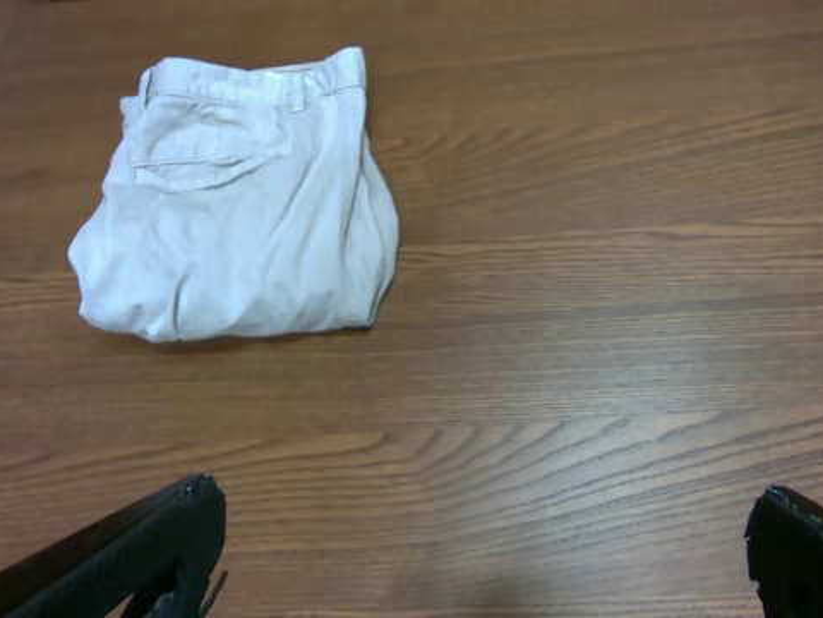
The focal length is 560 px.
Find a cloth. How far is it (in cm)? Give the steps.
Pixel: (235, 242)
Edges: (102, 203), (386, 187)
Size in pixels = √((386 − 102)² + (203 − 187)²) = 284 px
True size ≈ 22.3 cm
Distance from the camera = focal length × true size ÷ size in pixels = 560 × 22.3 ÷ 284 = 44.0 cm
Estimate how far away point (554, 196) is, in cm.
49.8
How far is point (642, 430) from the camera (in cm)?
41.1
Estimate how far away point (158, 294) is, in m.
0.42
